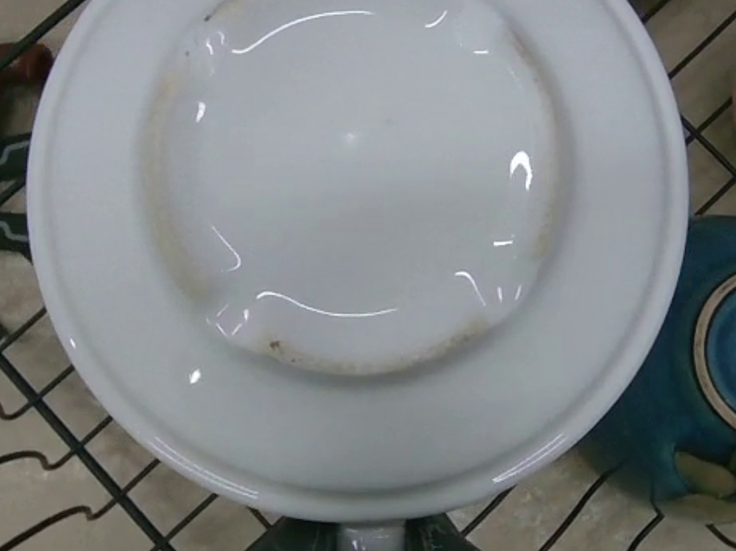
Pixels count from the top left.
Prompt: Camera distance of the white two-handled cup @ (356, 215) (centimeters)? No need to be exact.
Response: approximately 10 centimeters

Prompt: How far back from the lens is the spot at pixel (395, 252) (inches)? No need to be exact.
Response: approximately 4 inches

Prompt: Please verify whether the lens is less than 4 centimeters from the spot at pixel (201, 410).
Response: no

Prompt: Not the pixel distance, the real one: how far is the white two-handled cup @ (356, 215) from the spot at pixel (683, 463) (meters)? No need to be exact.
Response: approximately 0.18 meters

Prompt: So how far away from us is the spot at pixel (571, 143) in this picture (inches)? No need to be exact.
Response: approximately 4 inches

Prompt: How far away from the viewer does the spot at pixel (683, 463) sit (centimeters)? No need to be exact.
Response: approximately 23 centimeters

